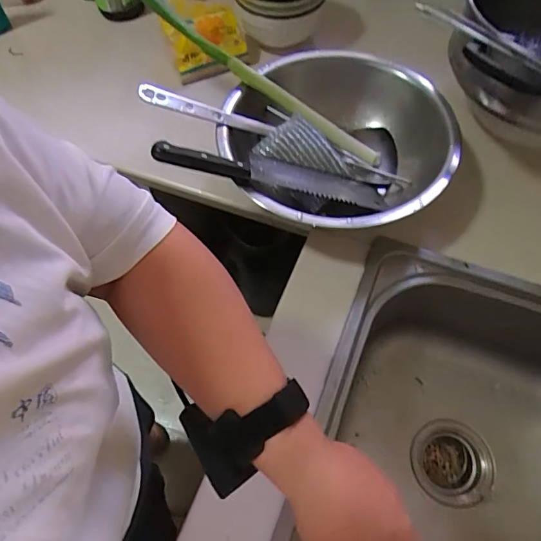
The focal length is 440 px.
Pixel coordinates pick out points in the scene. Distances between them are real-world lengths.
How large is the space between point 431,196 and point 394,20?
0.457m

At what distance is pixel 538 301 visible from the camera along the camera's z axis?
1.705 ft

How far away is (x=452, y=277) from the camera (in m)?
0.537

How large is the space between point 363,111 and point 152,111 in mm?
535

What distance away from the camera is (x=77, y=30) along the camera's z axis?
901 millimetres

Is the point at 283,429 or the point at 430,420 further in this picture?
the point at 430,420

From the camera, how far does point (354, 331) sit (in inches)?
19.89

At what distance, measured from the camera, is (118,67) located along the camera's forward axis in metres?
0.910

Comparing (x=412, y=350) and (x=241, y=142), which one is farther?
(x=412, y=350)

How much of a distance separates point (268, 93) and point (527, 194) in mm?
425

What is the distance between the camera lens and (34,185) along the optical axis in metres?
0.222

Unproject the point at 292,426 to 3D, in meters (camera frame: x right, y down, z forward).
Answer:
(0.014, 0.100, 0.281)

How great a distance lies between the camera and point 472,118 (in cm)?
58.3

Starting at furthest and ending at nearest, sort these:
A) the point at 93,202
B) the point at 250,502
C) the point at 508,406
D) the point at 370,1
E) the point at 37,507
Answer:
the point at 370,1
the point at 508,406
the point at 250,502
the point at 93,202
the point at 37,507

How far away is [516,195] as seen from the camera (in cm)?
68.0

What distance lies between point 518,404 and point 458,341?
11.6 cm

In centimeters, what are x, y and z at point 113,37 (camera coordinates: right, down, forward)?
(-30.2, -44.8, 84.1)

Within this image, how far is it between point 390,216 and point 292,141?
173 mm

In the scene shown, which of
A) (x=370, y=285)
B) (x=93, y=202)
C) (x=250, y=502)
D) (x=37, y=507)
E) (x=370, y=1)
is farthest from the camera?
(x=370, y=1)

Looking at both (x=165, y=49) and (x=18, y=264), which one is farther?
(x=165, y=49)

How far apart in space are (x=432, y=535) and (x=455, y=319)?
0.295 m

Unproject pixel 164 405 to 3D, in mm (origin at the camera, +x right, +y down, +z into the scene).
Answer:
(-292, 372, 1207)

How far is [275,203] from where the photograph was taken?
1.678 feet
